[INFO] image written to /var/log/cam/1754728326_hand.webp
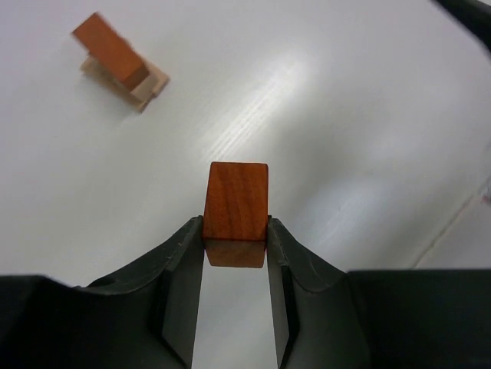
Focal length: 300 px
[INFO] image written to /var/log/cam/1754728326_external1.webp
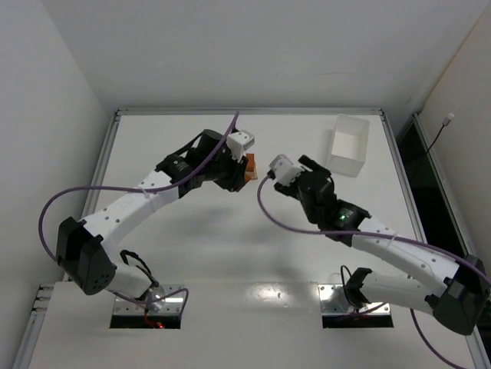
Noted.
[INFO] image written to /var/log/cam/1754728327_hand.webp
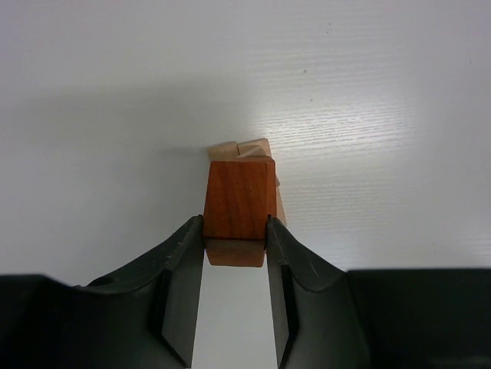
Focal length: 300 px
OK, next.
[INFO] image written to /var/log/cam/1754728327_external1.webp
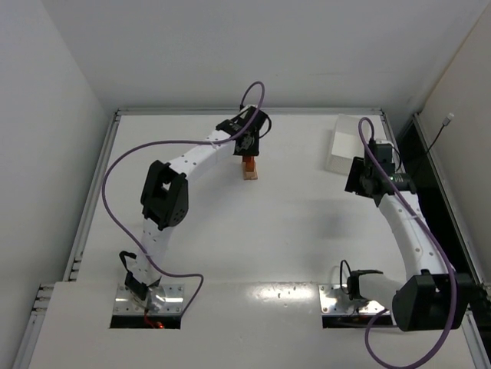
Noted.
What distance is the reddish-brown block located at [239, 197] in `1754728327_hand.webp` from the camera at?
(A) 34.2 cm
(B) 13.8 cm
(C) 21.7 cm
B
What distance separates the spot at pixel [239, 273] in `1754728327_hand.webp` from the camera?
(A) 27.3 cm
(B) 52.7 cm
A
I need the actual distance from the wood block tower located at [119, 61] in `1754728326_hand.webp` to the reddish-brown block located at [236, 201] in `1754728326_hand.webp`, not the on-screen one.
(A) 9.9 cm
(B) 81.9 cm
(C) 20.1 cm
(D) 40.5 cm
C
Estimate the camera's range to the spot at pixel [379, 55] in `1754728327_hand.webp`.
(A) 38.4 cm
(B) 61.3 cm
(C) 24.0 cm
C
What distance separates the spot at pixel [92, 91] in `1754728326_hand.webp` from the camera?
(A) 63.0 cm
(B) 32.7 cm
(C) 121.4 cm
B
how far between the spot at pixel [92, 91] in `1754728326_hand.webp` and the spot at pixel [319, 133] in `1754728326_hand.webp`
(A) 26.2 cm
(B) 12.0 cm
A
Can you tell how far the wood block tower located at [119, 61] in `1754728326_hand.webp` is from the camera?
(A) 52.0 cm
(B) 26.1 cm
B
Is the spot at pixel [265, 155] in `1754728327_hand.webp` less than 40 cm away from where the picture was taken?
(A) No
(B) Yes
B
